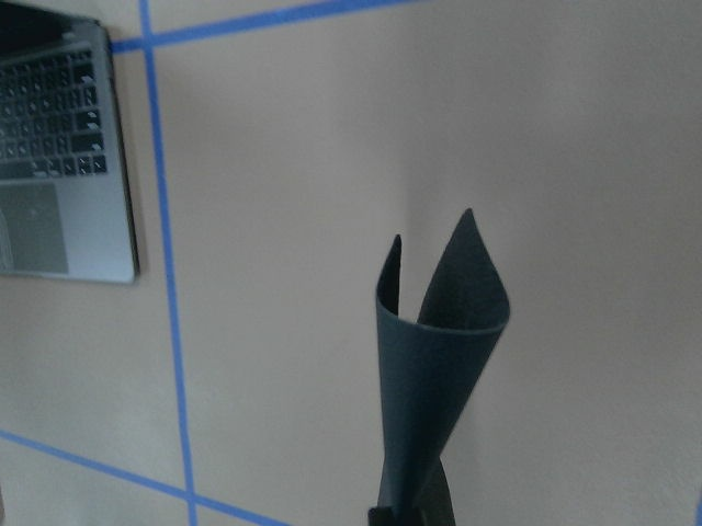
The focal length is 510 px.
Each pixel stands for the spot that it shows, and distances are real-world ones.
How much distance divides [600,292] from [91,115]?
1.362 feet

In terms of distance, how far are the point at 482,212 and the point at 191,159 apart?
234 mm

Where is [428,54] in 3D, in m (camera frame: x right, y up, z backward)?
(0.048, 0.129, -0.315)

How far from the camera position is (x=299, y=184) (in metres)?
0.369

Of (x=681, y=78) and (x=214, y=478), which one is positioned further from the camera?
(x=214, y=478)

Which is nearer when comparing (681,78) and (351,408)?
(681,78)

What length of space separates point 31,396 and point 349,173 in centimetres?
45.4

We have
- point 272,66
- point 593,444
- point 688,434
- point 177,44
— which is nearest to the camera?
point 688,434

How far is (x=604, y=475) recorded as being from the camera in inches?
12.38

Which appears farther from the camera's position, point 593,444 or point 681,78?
point 593,444

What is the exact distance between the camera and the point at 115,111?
0.423 meters

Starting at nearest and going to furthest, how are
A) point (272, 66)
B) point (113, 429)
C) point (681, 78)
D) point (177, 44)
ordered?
point (681, 78)
point (272, 66)
point (177, 44)
point (113, 429)

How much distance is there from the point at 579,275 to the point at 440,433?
215 mm

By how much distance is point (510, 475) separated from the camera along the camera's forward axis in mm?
340

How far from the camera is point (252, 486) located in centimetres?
43.9

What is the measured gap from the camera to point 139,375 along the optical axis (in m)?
0.475

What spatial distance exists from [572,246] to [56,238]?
1.477 ft

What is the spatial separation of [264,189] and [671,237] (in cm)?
26.7

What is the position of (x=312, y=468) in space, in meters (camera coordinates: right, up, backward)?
(-0.032, -0.168, -0.410)

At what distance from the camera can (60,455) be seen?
54.8 centimetres

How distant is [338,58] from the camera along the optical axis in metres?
0.340

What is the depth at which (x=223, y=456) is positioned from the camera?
447mm

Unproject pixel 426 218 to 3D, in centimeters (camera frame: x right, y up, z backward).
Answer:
(4.9, 2.8, -33.4)
